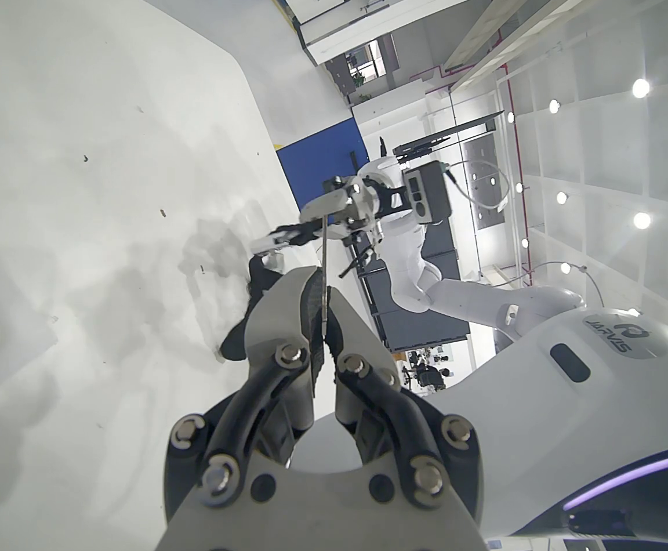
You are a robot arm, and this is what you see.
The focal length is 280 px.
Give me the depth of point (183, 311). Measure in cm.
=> 30.8 cm
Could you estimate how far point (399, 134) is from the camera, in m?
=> 6.174 m
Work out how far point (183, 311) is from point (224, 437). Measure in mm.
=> 282 mm
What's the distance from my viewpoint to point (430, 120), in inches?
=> 240.4 in
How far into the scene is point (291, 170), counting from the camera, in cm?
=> 125.8 cm
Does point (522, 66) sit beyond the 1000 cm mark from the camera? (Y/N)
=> N
